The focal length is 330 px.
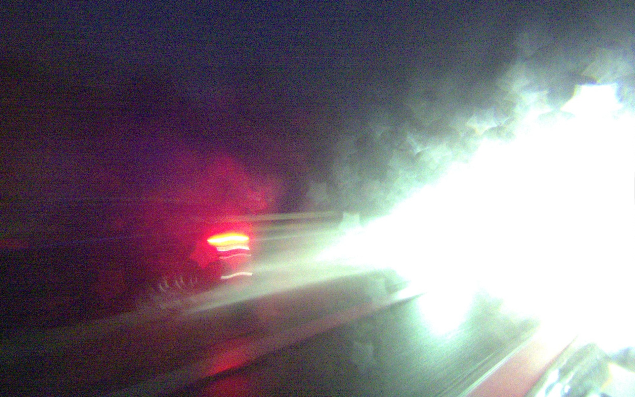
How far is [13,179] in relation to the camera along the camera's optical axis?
15844 mm

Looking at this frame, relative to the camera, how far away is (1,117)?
48.5ft

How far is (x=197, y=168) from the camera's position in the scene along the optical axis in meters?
22.6

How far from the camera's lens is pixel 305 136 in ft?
78.3

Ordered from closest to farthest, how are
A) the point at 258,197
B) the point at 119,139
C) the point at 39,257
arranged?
the point at 39,257
the point at 119,139
the point at 258,197

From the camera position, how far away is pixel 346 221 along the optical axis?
67.2ft

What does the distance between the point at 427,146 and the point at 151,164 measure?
31895 millimetres

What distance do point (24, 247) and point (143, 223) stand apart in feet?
3.72

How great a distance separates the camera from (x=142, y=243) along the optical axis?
3.76 m

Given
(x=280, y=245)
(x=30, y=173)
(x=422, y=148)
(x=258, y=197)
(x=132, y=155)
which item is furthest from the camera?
(x=422, y=148)

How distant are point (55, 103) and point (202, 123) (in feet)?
25.0

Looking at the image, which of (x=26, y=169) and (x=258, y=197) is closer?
(x=26, y=169)

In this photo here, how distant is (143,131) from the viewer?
60.6 feet

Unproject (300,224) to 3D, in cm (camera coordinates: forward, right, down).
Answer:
(1789, -72, 154)

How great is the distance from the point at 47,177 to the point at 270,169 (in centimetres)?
1209

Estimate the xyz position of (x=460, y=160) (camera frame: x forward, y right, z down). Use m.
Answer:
(48.28, 21.61, -4.78)

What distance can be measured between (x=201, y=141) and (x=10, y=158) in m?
9.36

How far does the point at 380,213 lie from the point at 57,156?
2161 centimetres

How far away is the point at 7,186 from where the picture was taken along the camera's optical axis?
1416cm

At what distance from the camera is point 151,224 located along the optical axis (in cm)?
417

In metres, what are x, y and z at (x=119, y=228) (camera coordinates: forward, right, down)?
(3.96, -2.33, 0.39)

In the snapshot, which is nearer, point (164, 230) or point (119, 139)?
point (164, 230)

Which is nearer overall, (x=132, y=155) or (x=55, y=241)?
(x=55, y=241)
